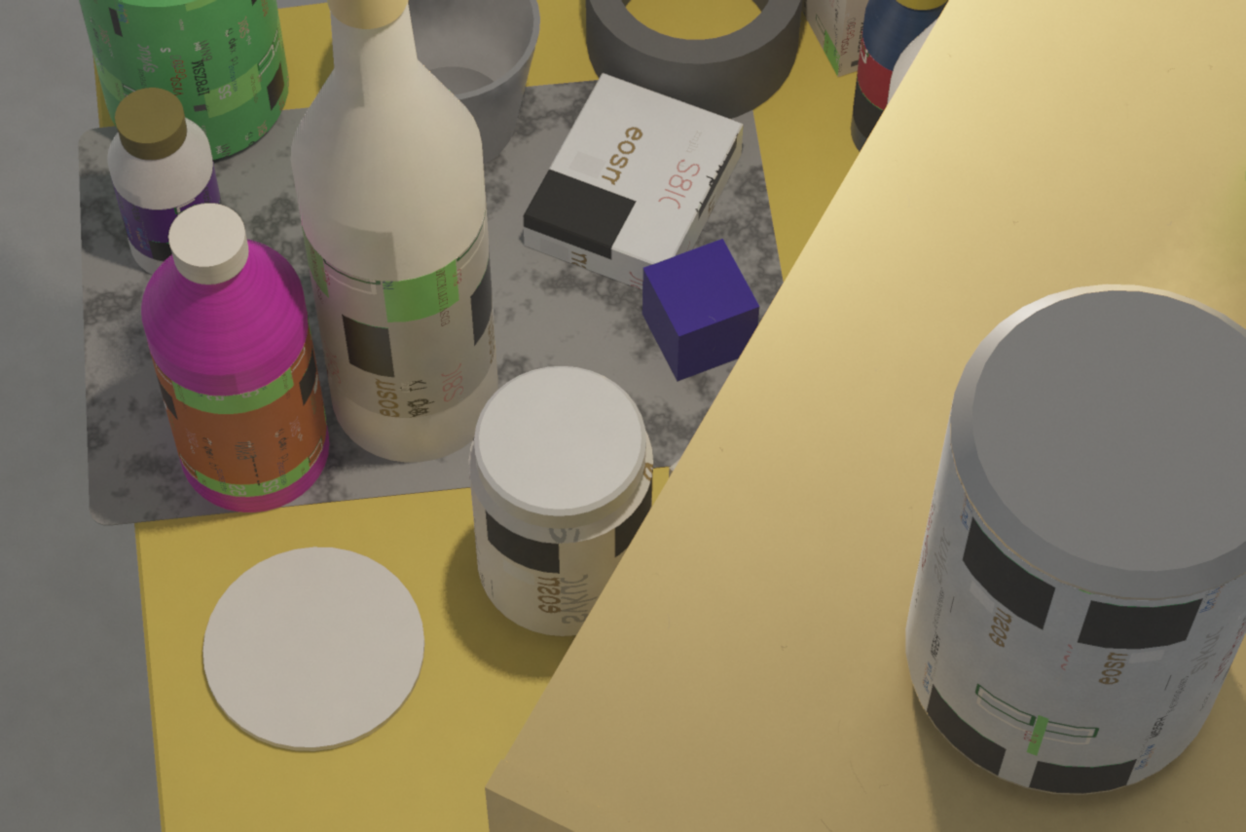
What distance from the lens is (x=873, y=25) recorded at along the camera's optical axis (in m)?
1.269

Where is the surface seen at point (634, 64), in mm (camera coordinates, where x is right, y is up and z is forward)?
(5, 166, 1326)

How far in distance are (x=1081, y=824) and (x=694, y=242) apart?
694 millimetres

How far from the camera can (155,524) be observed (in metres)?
1.244

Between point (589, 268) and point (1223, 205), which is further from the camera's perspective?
point (589, 268)

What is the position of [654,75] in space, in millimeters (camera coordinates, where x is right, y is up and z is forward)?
(15, 160, 1325)

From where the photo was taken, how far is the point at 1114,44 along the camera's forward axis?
0.759 metres

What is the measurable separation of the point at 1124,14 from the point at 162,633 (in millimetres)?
600

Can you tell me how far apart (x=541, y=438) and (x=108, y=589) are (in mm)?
912

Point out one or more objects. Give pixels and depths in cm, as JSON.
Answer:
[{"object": "bottle", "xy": [158, 170], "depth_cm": 124.2}]

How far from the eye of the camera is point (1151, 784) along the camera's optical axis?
2.139 ft

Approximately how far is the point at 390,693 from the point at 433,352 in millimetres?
147

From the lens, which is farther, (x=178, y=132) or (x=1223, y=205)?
(x=178, y=132)

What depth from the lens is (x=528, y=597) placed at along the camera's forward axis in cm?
118.5

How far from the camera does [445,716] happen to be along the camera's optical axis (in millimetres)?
1199

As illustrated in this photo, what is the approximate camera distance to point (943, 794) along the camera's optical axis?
0.651 m

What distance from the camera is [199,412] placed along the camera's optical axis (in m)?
1.174
